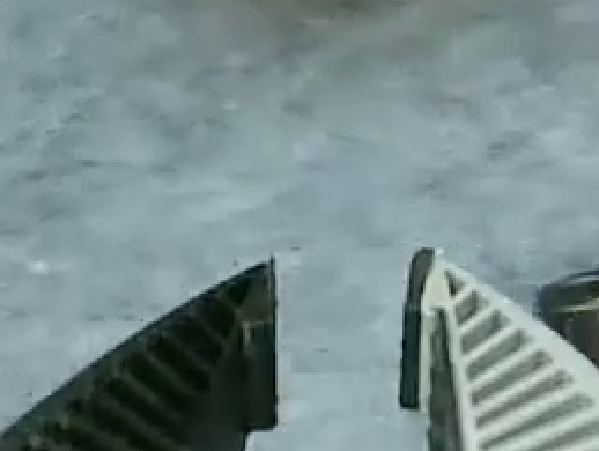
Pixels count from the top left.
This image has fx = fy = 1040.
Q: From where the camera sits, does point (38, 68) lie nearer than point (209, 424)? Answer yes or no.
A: no
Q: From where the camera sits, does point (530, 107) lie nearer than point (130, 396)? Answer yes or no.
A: no
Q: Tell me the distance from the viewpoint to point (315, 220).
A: 17.8 cm, roughly.
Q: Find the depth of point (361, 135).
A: It's roughly 17.5 cm from the lens.
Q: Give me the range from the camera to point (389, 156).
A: That's 17.5 cm.
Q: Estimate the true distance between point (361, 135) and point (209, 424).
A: I'd say 7.9 cm.
